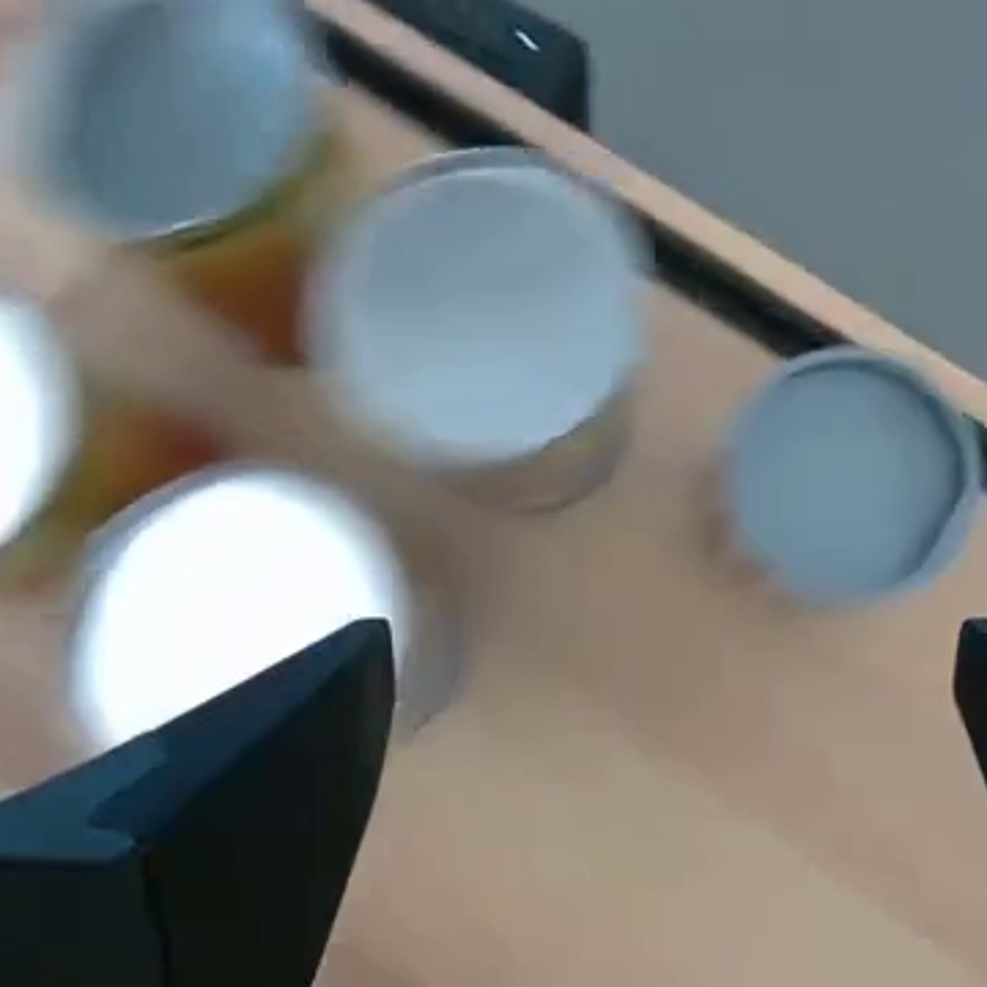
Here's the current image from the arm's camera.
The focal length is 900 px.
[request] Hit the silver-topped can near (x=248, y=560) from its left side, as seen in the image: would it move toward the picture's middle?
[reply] yes
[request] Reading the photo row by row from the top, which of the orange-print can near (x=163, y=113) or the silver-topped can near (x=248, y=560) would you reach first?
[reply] the orange-print can
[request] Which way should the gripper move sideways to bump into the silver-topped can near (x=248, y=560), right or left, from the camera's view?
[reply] left
